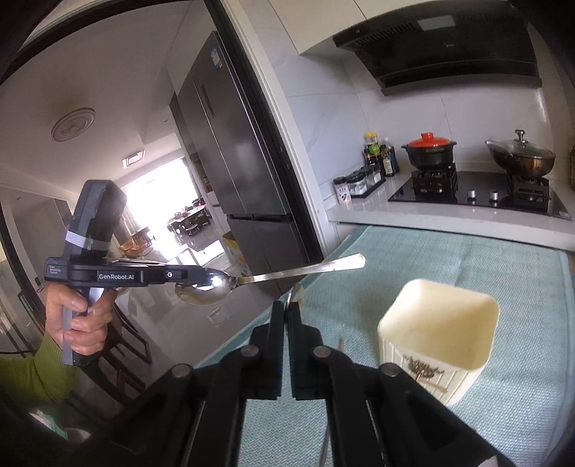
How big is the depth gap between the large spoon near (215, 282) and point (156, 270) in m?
By about 0.04 metres.
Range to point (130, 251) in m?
Its depth is about 4.62 metres.
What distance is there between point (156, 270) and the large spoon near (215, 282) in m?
They're about 0.07 metres apart.
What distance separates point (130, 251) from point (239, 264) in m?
4.16 metres
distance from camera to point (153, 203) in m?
4.89 metres from the camera.
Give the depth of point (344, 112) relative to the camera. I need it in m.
Roughly 0.95 metres from the viewpoint.
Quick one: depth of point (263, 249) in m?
About 1.48 metres from the camera.
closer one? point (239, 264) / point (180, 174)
Point (239, 264).
